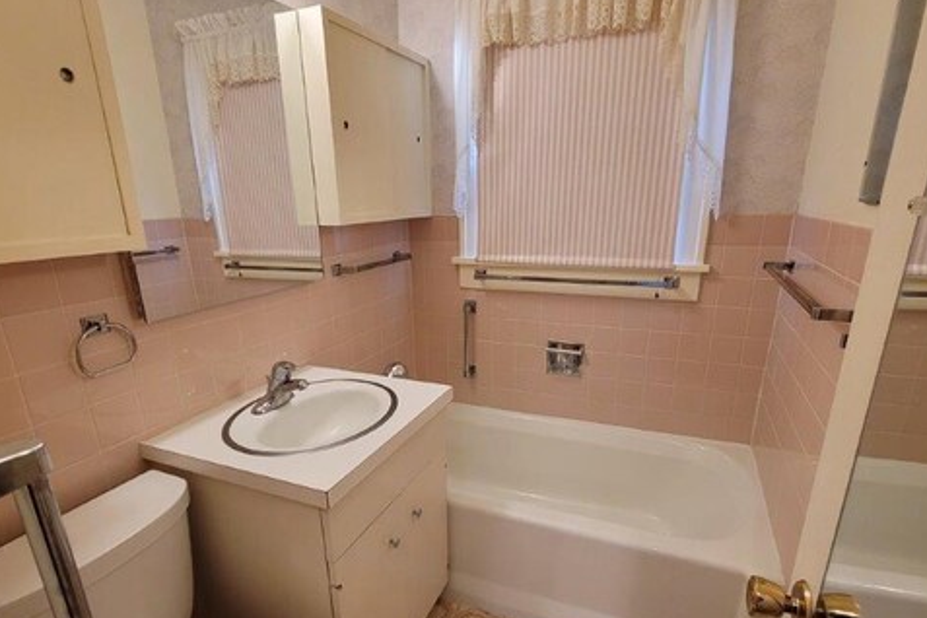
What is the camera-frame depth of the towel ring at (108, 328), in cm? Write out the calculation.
Opposite edges: (97, 314), (97, 377)
True size parallel to the image plane ≈ 13.1 cm
Size in pixels = 377 − 314 = 63 px
Focal length ≈ 510 px
Distance = focal length × true size ÷ size in pixels = 510 × 13.1 ÷ 63 = 106.0 cm
